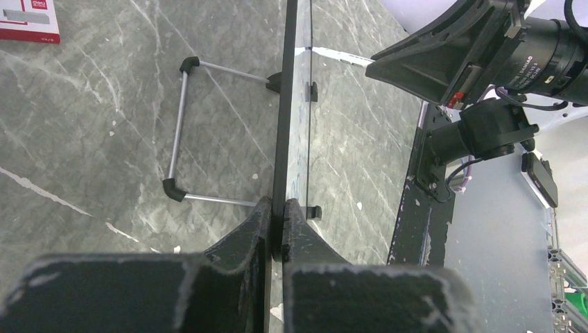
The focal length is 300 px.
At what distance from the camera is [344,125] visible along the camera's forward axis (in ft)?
1.447

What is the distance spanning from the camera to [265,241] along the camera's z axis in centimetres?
9.0

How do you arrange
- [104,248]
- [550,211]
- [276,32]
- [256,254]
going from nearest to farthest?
[256,254] → [104,248] → [276,32] → [550,211]

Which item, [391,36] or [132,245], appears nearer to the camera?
[132,245]

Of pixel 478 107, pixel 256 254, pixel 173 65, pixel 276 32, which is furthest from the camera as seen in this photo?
pixel 478 107

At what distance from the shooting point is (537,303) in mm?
614

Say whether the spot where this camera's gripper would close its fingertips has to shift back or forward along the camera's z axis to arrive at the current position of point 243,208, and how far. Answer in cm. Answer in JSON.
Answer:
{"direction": "forward", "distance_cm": 17.0}

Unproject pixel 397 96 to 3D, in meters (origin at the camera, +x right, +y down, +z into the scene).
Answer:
(0.189, -0.131, 0.540)

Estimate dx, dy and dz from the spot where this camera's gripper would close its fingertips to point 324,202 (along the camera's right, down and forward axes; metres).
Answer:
(0.045, 0.026, 0.232)

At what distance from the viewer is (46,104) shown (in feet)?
0.811

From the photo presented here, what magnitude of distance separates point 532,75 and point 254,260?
285 millimetres

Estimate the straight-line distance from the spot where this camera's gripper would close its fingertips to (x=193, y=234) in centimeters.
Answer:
16.8

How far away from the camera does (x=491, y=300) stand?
20.70 inches

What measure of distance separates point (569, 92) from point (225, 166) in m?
0.317

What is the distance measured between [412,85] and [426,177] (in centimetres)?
25.4

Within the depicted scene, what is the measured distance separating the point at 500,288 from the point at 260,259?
653 millimetres

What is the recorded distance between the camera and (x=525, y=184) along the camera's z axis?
0.748 m

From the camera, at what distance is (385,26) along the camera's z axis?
58.5 cm

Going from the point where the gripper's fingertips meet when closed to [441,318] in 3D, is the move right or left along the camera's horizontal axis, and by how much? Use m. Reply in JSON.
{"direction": "right", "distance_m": 0.021}

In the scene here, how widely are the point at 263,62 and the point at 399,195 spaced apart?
283 millimetres

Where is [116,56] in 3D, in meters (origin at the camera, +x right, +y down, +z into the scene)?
(-0.172, -0.109, 0.289)

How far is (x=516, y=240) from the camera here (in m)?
0.640

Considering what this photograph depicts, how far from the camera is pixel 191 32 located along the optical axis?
342 millimetres

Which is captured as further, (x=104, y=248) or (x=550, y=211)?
(x=550, y=211)

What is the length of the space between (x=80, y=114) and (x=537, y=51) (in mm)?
383

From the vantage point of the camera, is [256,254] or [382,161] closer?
[256,254]

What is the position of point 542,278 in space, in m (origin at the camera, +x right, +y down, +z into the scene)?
(0.557, 0.246, 0.661)
